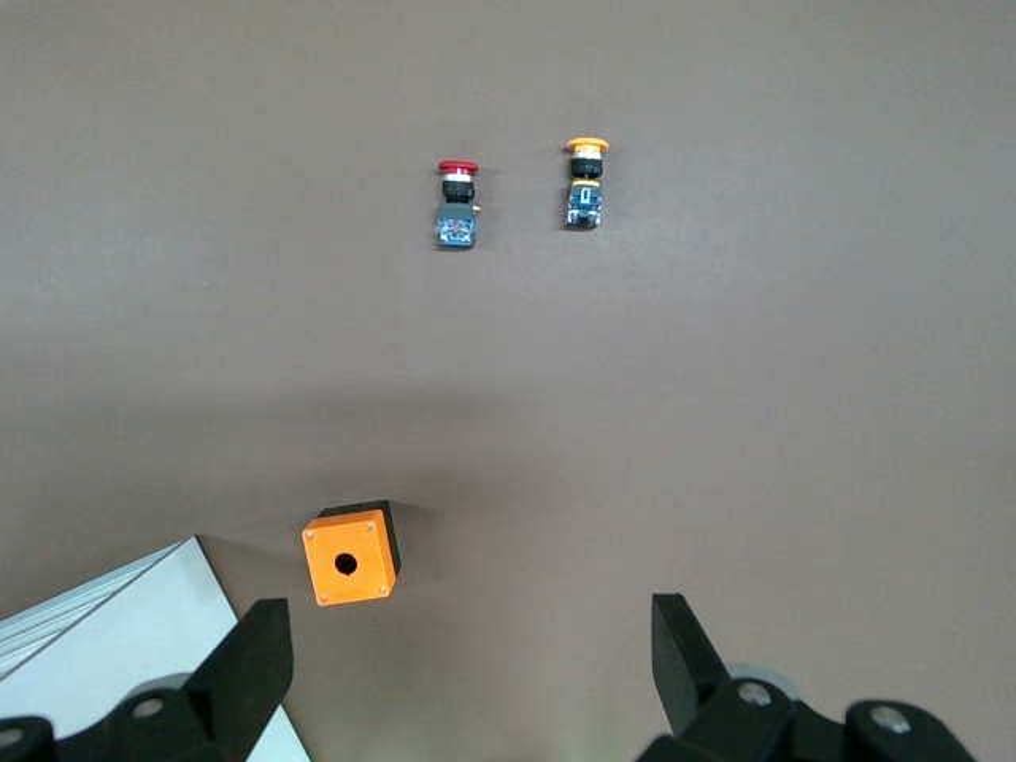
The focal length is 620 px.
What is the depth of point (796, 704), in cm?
10.5
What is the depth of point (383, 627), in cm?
65.9
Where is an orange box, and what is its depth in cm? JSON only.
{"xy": [351, 546], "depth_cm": 58.1}
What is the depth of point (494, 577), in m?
0.649
